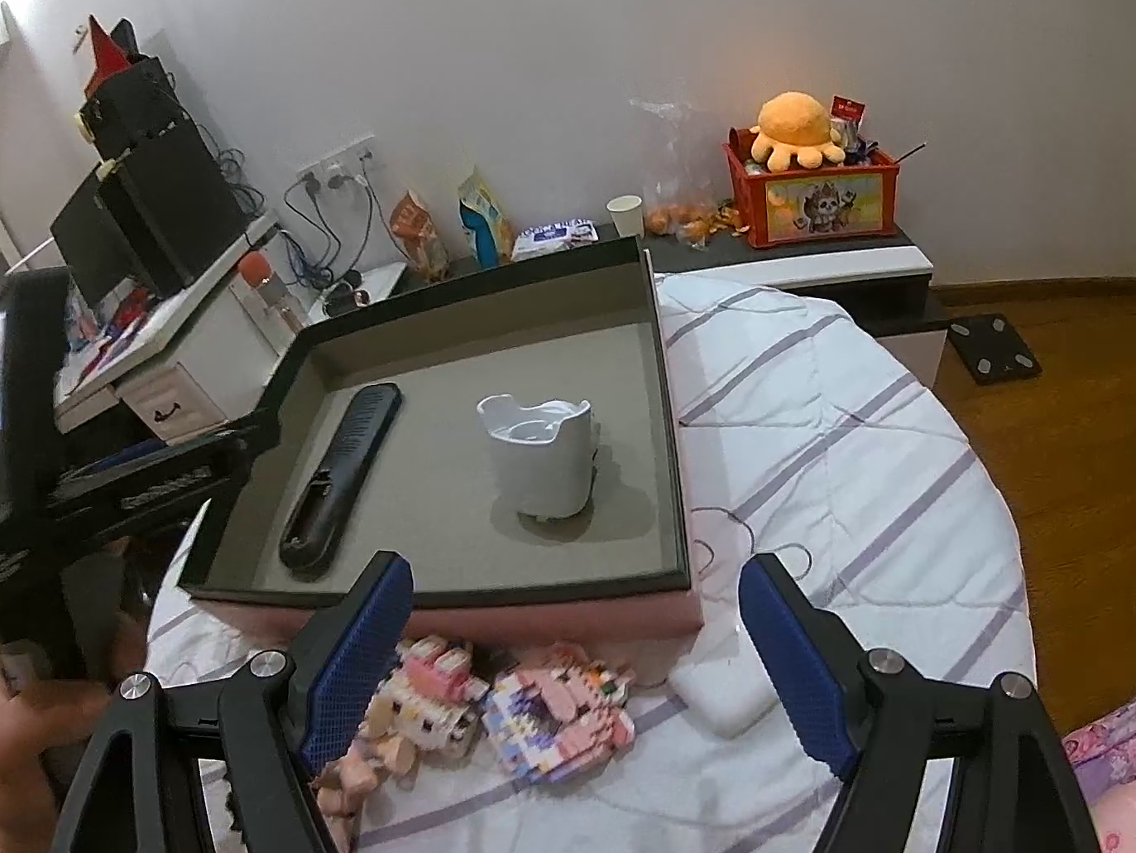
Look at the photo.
Q: I want to know how far the white container at <543, 448> is from the camera. No need to be exact.
A: about 224 mm
Q: Quick check: width of the white container at <543, 448>? No need to be exact.
A: about 47 mm
Q: From the white striped cloth at <810, 440>, how far is the white container at <543, 448>? No need to be exact.
A: about 136 mm
